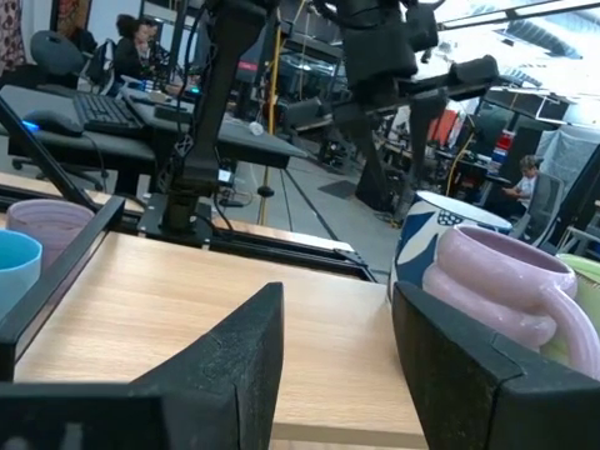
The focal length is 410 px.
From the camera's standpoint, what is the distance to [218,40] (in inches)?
22.80

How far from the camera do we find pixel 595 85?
4.153m

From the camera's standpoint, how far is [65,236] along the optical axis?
1.520 ft

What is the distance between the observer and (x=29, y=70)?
3.005 m

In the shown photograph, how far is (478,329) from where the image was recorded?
7.6 cm

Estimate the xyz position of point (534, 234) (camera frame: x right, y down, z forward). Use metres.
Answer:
(1.823, 0.073, 3.113)

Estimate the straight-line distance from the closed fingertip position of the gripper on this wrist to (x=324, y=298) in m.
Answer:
0.259

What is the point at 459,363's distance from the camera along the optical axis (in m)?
0.070

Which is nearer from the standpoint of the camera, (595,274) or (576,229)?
(595,274)

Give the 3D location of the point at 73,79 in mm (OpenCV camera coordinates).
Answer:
(-1670, -1073, 2985)

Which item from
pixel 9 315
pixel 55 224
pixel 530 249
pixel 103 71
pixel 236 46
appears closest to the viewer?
pixel 9 315

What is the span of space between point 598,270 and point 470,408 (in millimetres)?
289

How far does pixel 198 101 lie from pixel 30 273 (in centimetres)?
36.3

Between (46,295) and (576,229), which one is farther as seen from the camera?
(576,229)

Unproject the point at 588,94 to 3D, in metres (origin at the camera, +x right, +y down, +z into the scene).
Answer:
(3.029, -1.372, 4.191)

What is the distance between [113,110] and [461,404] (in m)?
1.255

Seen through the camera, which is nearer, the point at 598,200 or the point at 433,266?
the point at 433,266

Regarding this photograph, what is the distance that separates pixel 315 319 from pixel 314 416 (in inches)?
4.03

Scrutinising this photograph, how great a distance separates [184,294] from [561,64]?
5.119 meters

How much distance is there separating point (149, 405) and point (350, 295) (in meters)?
0.359

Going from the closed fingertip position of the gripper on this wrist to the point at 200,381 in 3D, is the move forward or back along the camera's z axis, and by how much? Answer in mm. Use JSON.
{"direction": "back", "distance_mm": 52}

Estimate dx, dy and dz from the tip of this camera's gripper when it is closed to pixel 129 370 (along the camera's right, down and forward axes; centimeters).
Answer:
(-10.4, 6.0, 11.0)

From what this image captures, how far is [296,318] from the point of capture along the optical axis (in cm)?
32.0

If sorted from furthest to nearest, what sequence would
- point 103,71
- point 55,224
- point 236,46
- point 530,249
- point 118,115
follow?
point 103,71 > point 118,115 > point 236,46 > point 55,224 > point 530,249

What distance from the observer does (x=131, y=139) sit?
1008 mm

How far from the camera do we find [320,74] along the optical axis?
13.736ft

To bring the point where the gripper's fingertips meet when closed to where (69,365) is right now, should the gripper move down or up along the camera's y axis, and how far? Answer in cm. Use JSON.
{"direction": "down", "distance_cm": 5.4}
